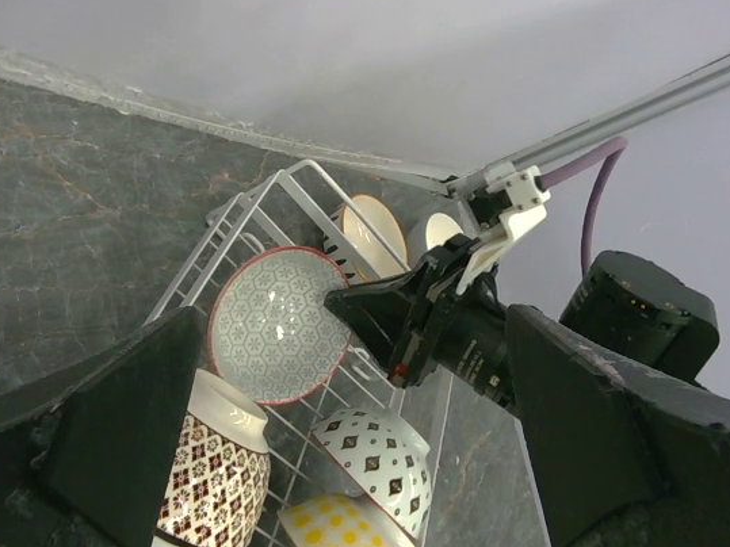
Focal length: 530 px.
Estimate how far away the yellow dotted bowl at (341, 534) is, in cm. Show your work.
Physical size: about 7.9 cm
Opposite edges: (287, 532), (402, 532)
Size in the image = 402 - 287 = 115 px
Distance from the camera = focal length * physical size / size in the image = 530 * 7.9 / 115 = 36.4 cm
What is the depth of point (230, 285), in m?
0.35
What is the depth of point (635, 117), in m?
0.76
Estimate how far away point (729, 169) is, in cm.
69.5
